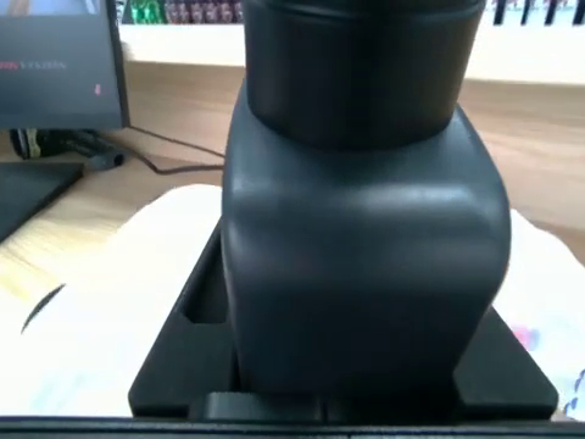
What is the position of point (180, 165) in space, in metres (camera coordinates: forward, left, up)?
(0.539, 0.151, 0.073)

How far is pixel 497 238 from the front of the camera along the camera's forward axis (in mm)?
52

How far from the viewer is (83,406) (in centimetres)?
14.6

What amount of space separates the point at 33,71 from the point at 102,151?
17.9 cm

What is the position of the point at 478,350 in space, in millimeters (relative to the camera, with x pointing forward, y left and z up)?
(78, -36, -25)

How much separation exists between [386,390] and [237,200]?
1.72 inches

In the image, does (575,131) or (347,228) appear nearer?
(347,228)

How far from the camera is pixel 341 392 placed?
6.9 centimetres

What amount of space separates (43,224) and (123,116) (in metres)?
0.157

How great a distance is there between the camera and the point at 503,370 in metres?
0.074

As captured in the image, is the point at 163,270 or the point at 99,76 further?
the point at 99,76

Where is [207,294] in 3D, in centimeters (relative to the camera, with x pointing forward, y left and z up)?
(8.9, 1.9, -1.7)

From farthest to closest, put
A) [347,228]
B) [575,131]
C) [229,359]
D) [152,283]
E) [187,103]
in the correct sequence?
1. [187,103]
2. [575,131]
3. [152,283]
4. [229,359]
5. [347,228]

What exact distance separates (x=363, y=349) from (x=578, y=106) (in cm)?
38.5

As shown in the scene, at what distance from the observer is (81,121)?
391mm

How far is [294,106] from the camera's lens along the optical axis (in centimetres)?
5.2

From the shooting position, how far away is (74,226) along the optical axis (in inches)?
16.89

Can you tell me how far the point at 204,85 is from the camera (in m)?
0.477

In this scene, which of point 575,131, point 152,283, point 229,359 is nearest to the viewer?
point 229,359

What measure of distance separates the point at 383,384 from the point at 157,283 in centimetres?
11.0

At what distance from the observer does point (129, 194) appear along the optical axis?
481 mm
